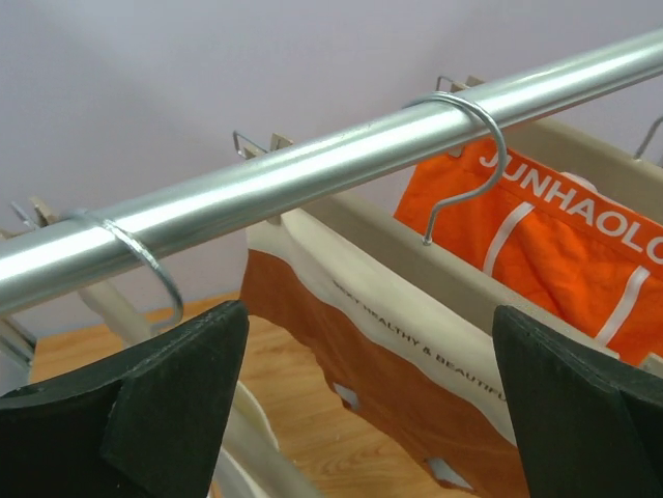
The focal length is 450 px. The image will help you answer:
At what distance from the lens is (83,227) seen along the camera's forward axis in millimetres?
132

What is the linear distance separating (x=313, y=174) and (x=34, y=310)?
74.0cm

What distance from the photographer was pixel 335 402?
0.649 meters

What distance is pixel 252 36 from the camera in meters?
0.494

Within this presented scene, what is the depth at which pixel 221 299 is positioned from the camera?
786mm

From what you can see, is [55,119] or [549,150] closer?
[549,150]

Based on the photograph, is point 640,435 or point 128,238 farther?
point 128,238

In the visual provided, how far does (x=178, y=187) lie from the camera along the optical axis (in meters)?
0.141

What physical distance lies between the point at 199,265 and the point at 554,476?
69.1cm

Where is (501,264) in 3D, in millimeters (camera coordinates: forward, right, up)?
(379, 149, -13)

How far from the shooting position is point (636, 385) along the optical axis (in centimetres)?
7.6

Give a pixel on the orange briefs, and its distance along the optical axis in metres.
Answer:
(592, 275), 0.332 metres

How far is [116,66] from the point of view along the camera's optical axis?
0.484 m

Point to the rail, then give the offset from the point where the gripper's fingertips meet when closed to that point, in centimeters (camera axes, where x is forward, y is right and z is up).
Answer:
(333, 164), offset (-0.2, -1.0, 4.8)

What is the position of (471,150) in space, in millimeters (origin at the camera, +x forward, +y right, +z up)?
(329, 106, 73)

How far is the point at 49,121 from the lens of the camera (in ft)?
1.666

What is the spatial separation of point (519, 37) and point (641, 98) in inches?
11.85

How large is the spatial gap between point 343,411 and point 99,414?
60.1 centimetres

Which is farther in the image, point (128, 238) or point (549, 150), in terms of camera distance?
point (549, 150)
